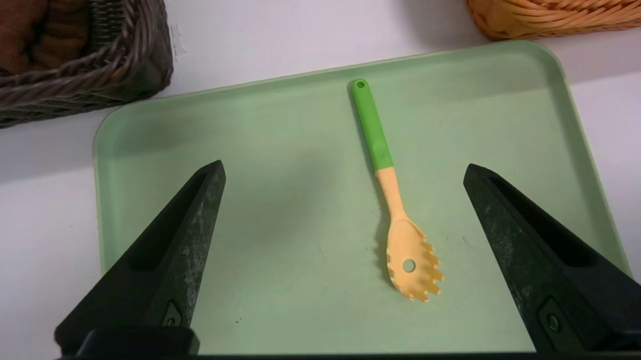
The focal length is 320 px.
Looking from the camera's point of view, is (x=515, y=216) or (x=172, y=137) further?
(x=172, y=137)

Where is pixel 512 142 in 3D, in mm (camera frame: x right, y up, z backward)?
(158, 33, -263)

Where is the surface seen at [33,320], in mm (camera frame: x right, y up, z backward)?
(-213, -103, -238)

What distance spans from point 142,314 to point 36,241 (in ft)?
0.865

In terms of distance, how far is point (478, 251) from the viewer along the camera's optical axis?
24.8 centimetres

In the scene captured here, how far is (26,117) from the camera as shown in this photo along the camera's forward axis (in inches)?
9.79

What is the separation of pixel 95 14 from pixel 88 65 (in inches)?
4.28

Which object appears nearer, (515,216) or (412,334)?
(515,216)

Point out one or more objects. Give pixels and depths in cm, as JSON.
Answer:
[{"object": "yellow slotted spoon", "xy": [388, 184], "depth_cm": 24.3}, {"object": "brown towel", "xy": [34, 30], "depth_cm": 21.7}, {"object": "green tray", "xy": [250, 250], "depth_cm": 24.7}]

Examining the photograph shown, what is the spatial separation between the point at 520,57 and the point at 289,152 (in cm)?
21.5

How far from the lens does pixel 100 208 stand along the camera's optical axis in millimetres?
246

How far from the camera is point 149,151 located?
260 millimetres

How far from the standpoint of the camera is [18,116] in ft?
0.791

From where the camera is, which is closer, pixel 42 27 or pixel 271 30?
pixel 42 27

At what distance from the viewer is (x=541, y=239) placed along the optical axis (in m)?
0.083

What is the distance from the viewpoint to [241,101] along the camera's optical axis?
0.879 feet

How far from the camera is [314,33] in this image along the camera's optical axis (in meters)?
0.284

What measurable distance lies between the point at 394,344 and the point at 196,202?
20.3 cm
